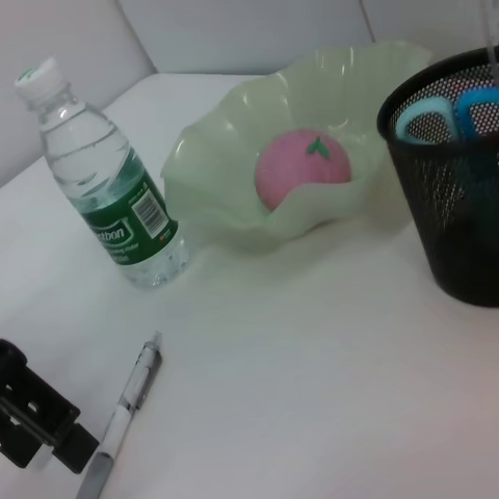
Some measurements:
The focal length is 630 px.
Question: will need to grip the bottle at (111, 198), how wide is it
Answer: 0.06 m

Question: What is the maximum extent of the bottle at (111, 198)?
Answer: 0.18 m

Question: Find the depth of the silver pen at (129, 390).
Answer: 0.40 m

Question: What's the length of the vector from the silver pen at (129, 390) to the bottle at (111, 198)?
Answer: 0.13 m

